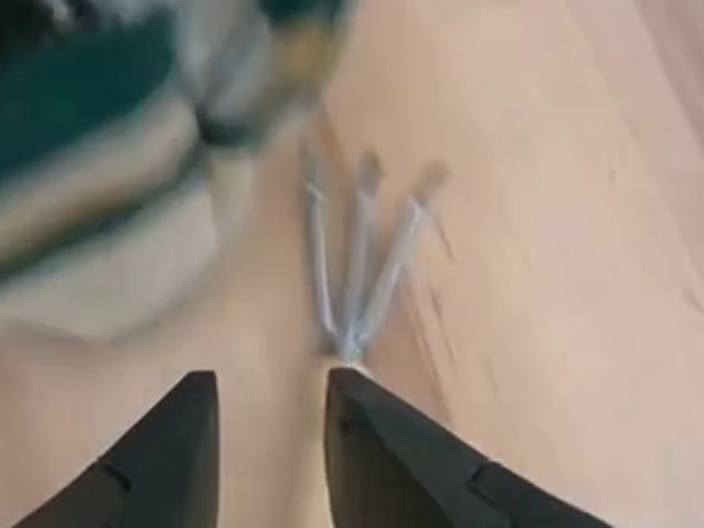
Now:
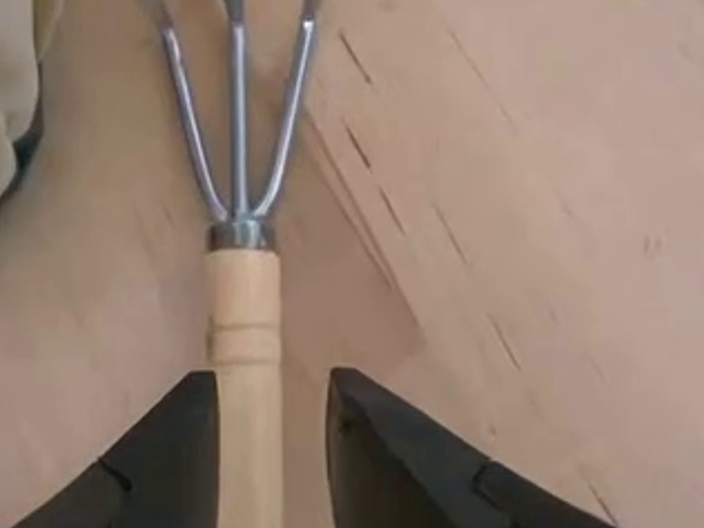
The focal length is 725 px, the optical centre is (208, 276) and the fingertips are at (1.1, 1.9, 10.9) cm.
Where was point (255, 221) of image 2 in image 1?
[357, 344]
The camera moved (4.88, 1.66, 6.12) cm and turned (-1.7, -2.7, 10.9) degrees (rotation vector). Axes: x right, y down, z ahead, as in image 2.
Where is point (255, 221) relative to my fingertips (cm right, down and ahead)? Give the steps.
Same point in image 1: (357, 344)
Lens distortion: small
Without the rotation = (357, 344) rotated by (1.7, 2.7, -10.9) degrees = (401, 290)
Disparity in x = 401 − 255 = 146 px
Pixels from centre = 401 − 208 = 193 px
Depth = (focal length × move right − pixels from centre × move ahead) ÷ disparity = (725 × 4.88 − 193 × 6.12) ÷ 146 = (3538 − 1181.16) ÷ 146 = 2356.84 ÷ 146 = 16.1 cm
Right of the camera = (x − centre x) × depth ÷ focal length = (255 − 208) × 16.1 ÷ 725 = 1.0 cm
Down from the camera = (y − centre y) × depth ÷ focal length = (221 − 276) × 16.1 ÷ 725 = -1.2 cm
From the fingertips = (right, down, depth) − fingertips = (1.0, -1.2, 16.1) − (1.1, 1.9, 10.9) = (-0.1, -3.1, 5.2) cm
Between the fingers? no
